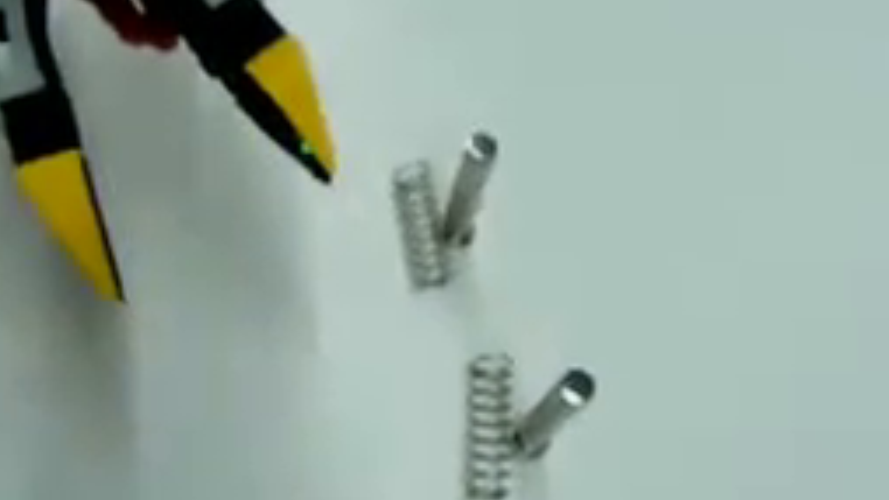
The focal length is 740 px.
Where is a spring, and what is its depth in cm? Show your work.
Position in the image: (491, 382)
Endpoints: (491, 354), (491, 498)
Apparent span = 498 - 354 = 144 px
True span ≈ 5.3 cm
Depth = focal length * true span / apparent span = 740 * 5.3 / 144 = 27.2 cm
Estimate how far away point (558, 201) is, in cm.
32.0
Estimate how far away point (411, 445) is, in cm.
25.3
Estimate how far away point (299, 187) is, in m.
0.305
